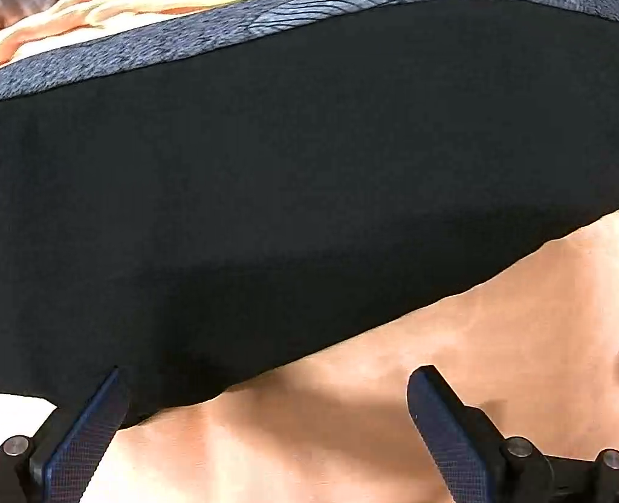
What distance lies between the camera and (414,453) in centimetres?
13.3

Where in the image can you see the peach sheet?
(384, 486)

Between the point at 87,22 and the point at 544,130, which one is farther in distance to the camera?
the point at 87,22

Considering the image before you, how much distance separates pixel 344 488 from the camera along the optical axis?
13.0 cm

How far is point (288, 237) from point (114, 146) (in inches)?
3.33

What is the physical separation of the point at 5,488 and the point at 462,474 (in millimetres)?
95

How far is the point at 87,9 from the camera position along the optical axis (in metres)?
0.19

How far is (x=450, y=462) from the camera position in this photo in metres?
0.07

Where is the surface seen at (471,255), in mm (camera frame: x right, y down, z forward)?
(63, 1, 136)

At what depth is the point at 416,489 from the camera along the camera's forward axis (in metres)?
0.13

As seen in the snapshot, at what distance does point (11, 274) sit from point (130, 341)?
7.1cm

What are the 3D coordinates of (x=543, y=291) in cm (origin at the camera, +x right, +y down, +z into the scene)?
(10.7, 1.7, 14.5)

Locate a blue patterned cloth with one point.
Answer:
(324, 3)

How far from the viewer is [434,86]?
0.14 metres

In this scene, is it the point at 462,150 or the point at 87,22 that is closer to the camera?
the point at 462,150

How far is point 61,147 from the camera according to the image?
0.14 meters

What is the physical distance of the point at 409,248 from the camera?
13.3 cm

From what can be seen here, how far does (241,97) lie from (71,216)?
8.8 cm
